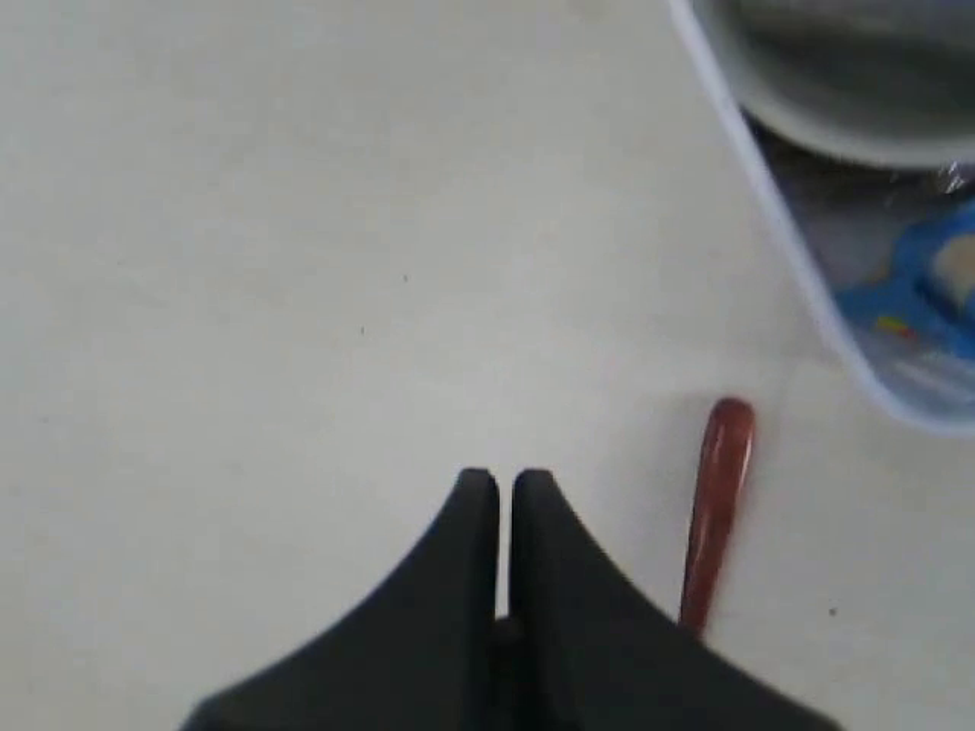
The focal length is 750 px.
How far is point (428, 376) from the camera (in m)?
0.290
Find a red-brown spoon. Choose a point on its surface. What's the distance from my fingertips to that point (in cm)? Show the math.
Where the fingertips would meet: at (496, 544), depth ≈ 12.0 cm
Red-brown spoon: at (725, 450), depth ≈ 25.4 cm
Forward = object depth - fingertip depth = 25.4 - 12.0 = 13.4 cm
Right of the fingertips ≈ 7.9 cm
Down from the fingertips ≈ 0.6 cm
Distance = sqrt(forward^2 + right^2 + down^2) = sqrt(13.4^2 + 7.9^2 + 0.6^2) = 15.6 cm
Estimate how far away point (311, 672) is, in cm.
6.3
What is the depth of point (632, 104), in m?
0.273
